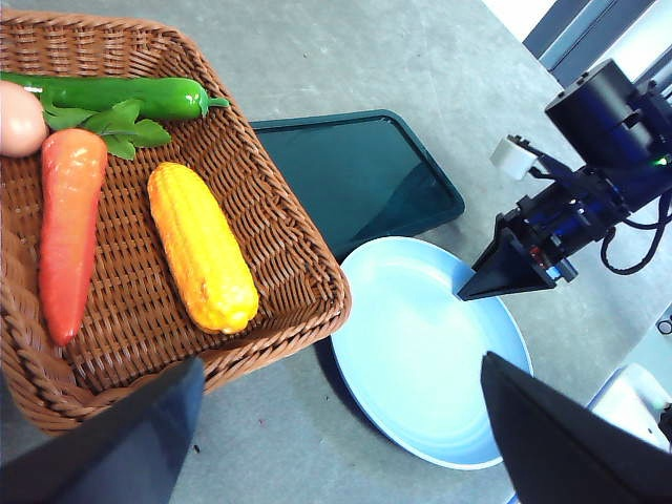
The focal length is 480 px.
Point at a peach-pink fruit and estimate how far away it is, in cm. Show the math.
Location: (16, 114)
Endpoints: (24, 88), (24, 155)
Apparent size = 155 - 88 = 67 px
True size ~ 4.4 cm
Depth = focal length * true size / apparent size = 480 * 4.4 / 67 = 31.5 cm
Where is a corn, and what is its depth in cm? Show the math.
Location: (202, 246)
Endpoints: (167, 260), (233, 234)
Apparent size = sqrt((233 - 167)**2 + (260 - 234)**2) = 71 px
True size ~ 4.5 cm
Depth = focal length * true size / apparent size = 480 * 4.5 / 71 = 30.4 cm
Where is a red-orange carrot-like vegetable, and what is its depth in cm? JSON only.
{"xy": [68, 231], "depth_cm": 28.3}
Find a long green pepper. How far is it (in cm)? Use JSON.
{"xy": [106, 95], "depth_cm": 34.4}
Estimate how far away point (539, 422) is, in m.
0.091
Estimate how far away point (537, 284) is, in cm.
42.5
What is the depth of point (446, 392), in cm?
39.8
